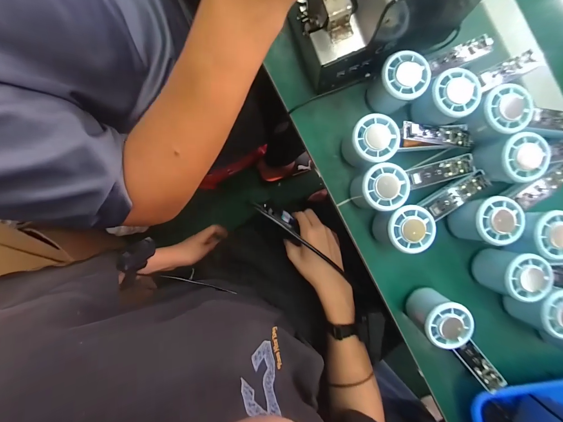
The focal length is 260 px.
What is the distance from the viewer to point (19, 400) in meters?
0.133

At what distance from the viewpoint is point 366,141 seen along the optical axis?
0.314 metres

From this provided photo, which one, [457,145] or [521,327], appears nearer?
[457,145]

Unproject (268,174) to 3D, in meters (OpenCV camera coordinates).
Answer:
(-0.053, -0.147, 1.053)

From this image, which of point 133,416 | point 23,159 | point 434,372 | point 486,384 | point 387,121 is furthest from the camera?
point 434,372

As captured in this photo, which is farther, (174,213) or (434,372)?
(434,372)

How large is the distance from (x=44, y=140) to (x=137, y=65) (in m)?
0.195

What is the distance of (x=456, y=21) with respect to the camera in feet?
1.055

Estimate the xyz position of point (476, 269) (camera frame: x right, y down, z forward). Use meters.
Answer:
(0.268, 0.081, 0.364)

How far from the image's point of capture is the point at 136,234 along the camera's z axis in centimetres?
104.0

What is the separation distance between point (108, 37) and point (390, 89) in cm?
32.4

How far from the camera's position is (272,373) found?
1.087ft

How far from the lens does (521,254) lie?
1.063 ft

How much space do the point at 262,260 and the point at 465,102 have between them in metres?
0.377

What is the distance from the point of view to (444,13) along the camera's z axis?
0.325m

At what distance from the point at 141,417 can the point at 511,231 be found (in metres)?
0.401

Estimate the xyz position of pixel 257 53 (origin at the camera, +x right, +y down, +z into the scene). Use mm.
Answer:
(-20, -133, 223)

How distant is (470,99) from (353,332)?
0.363m

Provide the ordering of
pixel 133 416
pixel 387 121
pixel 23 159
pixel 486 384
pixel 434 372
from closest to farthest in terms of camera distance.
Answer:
pixel 133 416, pixel 23 159, pixel 387 121, pixel 486 384, pixel 434 372

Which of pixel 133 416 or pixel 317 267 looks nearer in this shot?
pixel 133 416

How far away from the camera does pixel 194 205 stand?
1088 millimetres

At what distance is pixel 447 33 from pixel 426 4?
4.5 cm

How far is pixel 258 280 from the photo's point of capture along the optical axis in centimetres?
48.3
